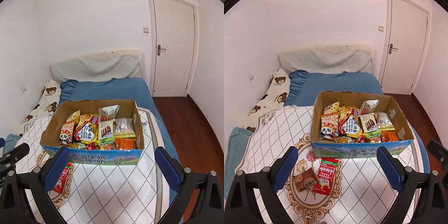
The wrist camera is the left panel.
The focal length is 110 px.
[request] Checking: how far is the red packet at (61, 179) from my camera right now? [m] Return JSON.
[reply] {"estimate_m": 0.305}
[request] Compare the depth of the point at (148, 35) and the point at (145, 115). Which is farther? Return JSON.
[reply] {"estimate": "point at (148, 35)"}
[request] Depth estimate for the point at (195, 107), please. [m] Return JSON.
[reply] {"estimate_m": 1.618}
